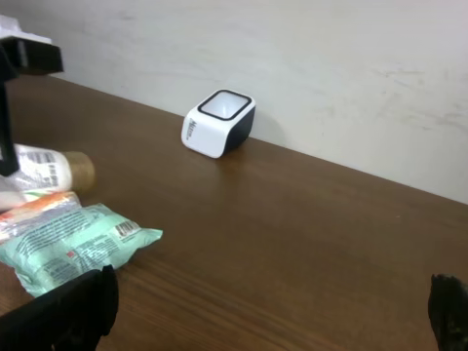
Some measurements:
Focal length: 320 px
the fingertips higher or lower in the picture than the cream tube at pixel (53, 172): Lower.
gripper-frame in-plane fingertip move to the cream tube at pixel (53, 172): Left: 21.8 cm / down: 5.9 cm.
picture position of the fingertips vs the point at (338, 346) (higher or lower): Higher.
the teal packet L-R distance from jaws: Left: 15.6 cm.
